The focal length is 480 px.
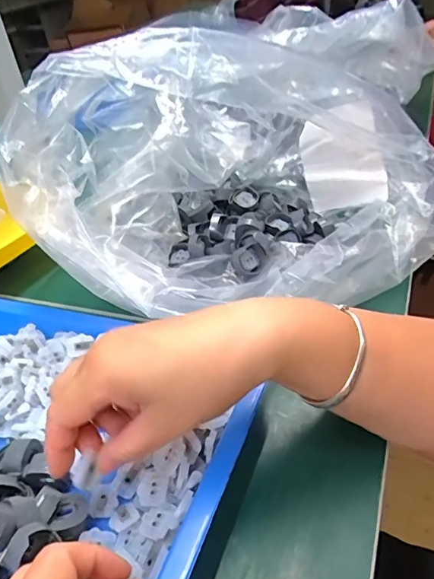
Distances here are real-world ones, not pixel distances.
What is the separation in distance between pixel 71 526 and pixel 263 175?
45.1cm

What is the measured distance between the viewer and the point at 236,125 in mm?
497

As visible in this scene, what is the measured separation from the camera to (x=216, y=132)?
496mm

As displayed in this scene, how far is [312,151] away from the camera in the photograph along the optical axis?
49.8 centimetres

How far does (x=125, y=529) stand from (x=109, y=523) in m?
0.012

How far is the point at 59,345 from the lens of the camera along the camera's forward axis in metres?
0.386

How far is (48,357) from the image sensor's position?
383 millimetres

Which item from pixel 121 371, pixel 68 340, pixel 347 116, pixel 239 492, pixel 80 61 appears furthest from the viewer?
pixel 347 116

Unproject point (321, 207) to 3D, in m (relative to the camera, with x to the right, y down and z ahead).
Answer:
(0.113, -0.088, 0.516)

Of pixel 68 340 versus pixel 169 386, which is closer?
pixel 169 386

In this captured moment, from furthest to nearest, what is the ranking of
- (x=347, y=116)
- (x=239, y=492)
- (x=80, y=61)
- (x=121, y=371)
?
(x=347, y=116) → (x=80, y=61) → (x=239, y=492) → (x=121, y=371)

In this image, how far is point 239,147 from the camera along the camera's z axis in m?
0.500

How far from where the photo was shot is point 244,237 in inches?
16.56

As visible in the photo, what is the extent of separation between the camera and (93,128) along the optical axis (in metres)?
0.409

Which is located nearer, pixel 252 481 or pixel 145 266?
pixel 252 481

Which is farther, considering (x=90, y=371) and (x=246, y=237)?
(x=246, y=237)

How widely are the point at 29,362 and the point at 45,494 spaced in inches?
5.04

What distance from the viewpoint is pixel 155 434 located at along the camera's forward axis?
25.1cm

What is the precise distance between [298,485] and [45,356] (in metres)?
0.221

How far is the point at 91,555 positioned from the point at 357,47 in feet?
2.323

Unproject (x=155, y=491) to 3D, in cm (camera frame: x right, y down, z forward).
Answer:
(-3.7, 12.1, 28.1)

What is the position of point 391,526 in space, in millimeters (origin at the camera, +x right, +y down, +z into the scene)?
(214, 292, 578)

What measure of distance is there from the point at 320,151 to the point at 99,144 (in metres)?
0.224
